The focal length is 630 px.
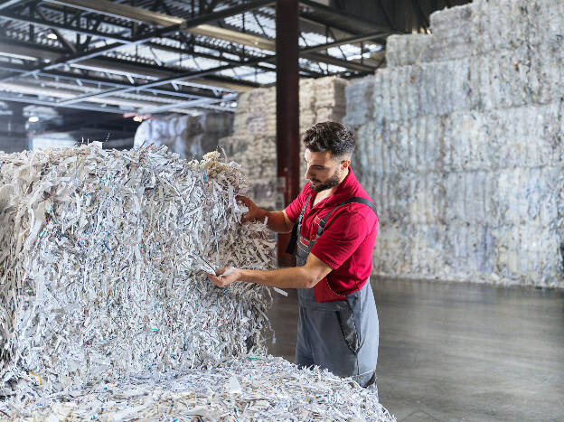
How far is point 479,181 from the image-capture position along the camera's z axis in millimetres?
10430

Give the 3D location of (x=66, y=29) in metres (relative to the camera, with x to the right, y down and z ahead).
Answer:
(-4.49, -3.78, 13.05)

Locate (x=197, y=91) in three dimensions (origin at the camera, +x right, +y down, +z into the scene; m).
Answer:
(-2.65, -3.73, 19.64)

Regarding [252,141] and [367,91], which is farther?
[252,141]

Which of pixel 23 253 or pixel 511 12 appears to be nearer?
pixel 23 253

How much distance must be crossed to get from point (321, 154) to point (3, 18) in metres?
12.0

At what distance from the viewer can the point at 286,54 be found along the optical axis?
11.8 metres

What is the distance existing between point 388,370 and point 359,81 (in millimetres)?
8177

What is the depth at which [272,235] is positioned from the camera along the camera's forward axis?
1288cm

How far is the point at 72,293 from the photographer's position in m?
2.25

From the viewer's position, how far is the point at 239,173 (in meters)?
2.82

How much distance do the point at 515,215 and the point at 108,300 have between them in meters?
8.84

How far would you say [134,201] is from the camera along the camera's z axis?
2.38 m

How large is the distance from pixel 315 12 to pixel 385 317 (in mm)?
8818

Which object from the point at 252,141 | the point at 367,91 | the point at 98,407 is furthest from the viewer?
the point at 252,141

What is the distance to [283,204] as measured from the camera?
1182cm

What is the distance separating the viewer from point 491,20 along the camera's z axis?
10000 millimetres

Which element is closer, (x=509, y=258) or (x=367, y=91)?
(x=509, y=258)

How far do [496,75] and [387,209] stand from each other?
3.13 meters

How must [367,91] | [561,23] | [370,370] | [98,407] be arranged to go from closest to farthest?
1. [98,407]
2. [370,370]
3. [561,23]
4. [367,91]

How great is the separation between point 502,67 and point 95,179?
29.6ft

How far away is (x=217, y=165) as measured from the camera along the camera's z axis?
2.72 metres

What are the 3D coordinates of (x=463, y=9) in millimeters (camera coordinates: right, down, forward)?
(2972, -3305, 10289)
